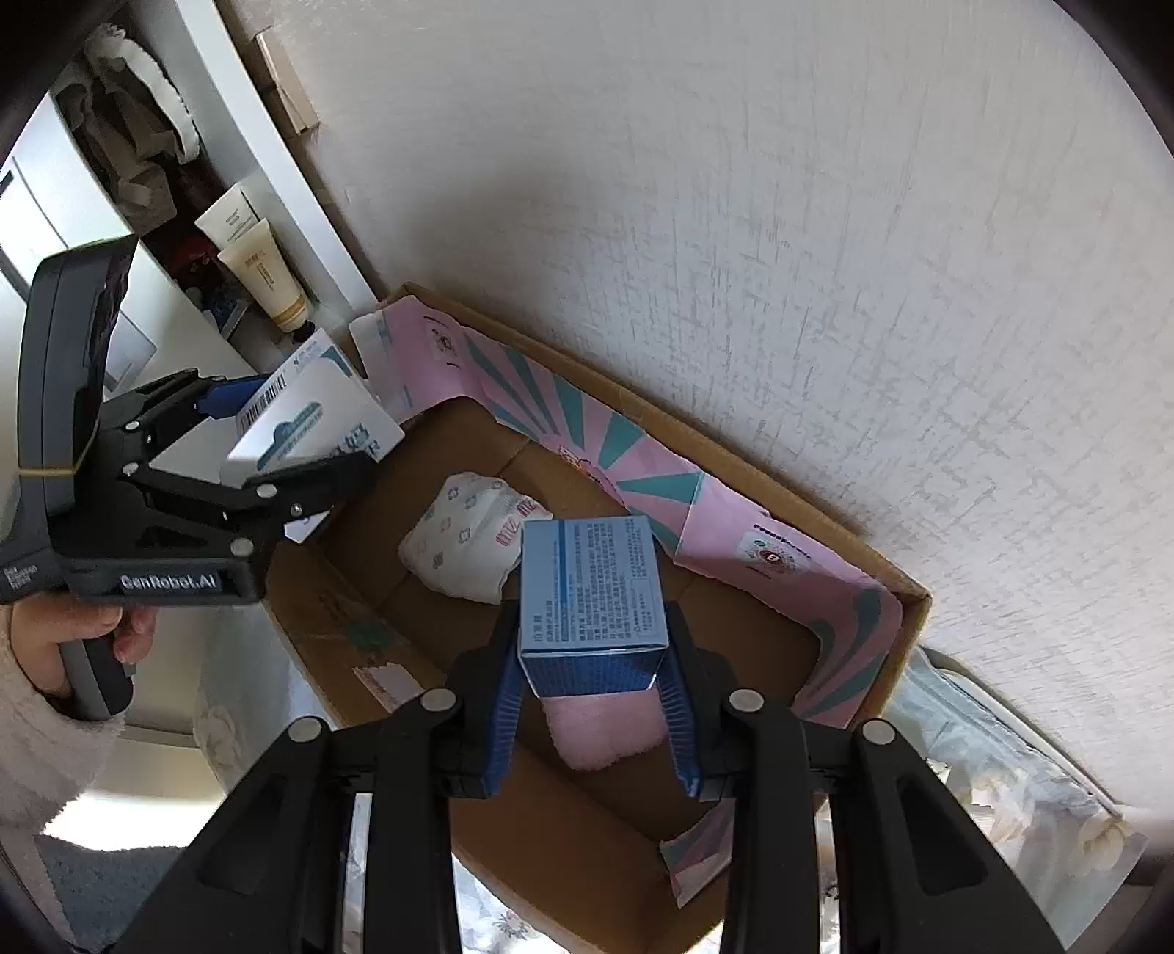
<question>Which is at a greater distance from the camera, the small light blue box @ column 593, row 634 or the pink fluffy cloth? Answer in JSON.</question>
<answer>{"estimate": "pink fluffy cloth"}</answer>
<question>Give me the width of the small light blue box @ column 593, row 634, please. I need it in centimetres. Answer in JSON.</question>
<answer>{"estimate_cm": 3.3}</answer>
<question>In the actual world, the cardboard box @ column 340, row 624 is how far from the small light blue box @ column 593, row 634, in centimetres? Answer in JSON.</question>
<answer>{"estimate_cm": 16.3}</answer>
